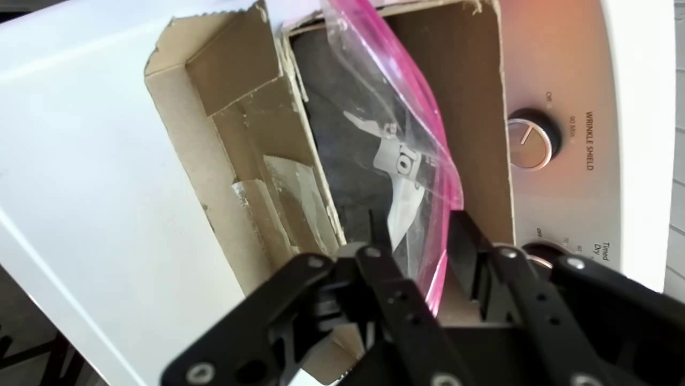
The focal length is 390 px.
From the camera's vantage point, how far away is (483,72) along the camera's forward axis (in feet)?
0.68

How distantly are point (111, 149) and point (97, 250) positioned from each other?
0.411ft

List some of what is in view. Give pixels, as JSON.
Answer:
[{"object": "clear plastic bag", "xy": [412, 161]}]

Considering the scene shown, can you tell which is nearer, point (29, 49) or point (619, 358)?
point (619, 358)

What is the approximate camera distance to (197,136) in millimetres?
258

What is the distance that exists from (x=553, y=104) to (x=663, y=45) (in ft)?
0.24

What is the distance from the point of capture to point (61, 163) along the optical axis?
39.5cm

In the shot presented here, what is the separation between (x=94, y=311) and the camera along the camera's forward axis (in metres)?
0.47

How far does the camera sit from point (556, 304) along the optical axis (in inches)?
3.70

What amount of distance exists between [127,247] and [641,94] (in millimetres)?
502

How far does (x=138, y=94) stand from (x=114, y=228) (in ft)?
0.51

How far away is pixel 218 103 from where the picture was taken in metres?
0.24

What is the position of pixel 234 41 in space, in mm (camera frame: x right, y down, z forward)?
(-56, -78, 199)

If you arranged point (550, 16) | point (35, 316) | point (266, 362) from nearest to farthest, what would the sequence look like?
1. point (266, 362)
2. point (550, 16)
3. point (35, 316)

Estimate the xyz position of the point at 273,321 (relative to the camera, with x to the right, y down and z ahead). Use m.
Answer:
(-0.017, 0.030, 0.094)

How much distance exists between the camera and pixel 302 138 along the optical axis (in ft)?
0.66

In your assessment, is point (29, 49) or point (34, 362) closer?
point (29, 49)

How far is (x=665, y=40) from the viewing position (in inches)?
10.34
